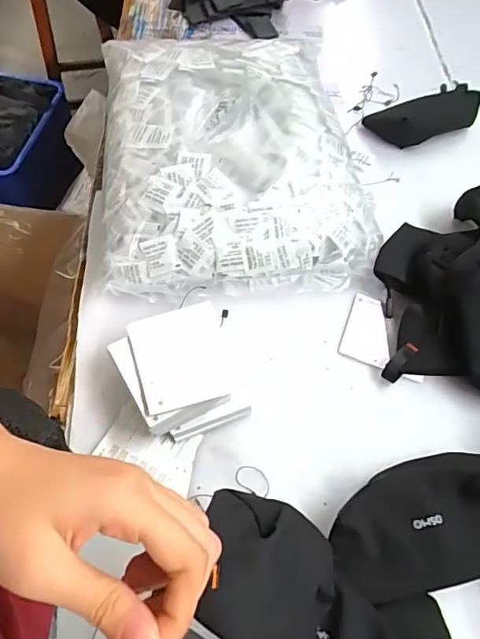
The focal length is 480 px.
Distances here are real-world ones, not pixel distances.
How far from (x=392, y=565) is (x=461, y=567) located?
0.197 feet

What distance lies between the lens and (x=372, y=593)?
1.442 ft

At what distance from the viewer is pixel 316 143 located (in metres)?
0.65

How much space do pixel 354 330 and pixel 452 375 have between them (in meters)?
0.13

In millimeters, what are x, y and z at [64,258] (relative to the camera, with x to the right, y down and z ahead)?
(-324, -113, 867)

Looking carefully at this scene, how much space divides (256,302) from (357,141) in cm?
39.0

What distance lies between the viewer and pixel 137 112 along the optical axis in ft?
2.10

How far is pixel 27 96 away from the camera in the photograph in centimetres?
145.3

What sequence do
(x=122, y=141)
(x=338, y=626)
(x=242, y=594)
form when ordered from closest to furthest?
1. (x=242, y=594)
2. (x=338, y=626)
3. (x=122, y=141)

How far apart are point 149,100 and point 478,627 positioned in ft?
2.29

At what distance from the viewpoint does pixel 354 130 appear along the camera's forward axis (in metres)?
0.80

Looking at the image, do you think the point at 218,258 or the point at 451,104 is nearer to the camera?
the point at 218,258

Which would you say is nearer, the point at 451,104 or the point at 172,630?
the point at 172,630

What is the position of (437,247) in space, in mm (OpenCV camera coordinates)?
(248, -91, 607)

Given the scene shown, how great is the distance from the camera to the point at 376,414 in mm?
556

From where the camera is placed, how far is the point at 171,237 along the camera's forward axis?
55.8 cm

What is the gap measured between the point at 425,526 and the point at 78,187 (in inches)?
51.11

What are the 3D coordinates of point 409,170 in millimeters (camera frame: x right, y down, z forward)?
(270, -239, 762)

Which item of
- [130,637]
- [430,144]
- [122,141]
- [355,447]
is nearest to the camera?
[130,637]

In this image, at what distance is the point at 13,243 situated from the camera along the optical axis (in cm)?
85.6

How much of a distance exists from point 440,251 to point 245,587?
45.3 cm

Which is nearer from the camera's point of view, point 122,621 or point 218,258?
point 122,621

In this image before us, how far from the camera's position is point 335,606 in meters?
0.43
